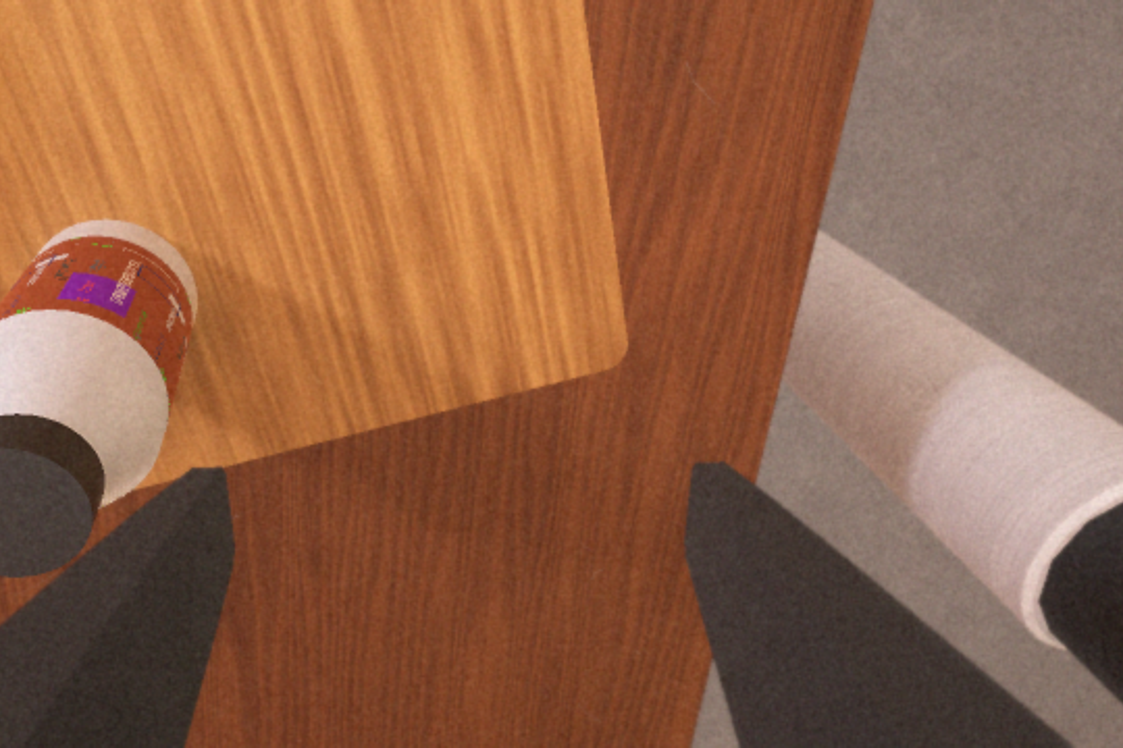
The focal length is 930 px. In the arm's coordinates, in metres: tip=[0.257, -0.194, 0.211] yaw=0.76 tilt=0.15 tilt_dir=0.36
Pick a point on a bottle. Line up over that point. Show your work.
Bottle: at (61, 399)
Going straight down, the gripper lands at: (376, 172)
Gap right in the image ≈ -0.071 m
Gap up in the image ≈ -0.021 m
Image right, in the arm's axes = (cos(yaw), sin(yaw)) = (cos(0.76), sin(0.76)) = (0.725, 0.689)
Image up, in the arm's axes = (-sin(yaw), cos(yaw)) = (-0.689, 0.725)
Move = gap right × image right + gap up × image up = -0.071 × (0.725, 0.689) + (-0.021) × (-0.689, 0.725) = (-0.037, -0.064) m
Goal = tip + move = (0.257, -0.194) + (-0.037, -0.064) = (0.220, -0.258) m
Length of the move = √((-0.037)² + (-0.064)²) = 0.074 m
Already lined up (within 0.02 m)? 0.074 ≥ 0.02, so no
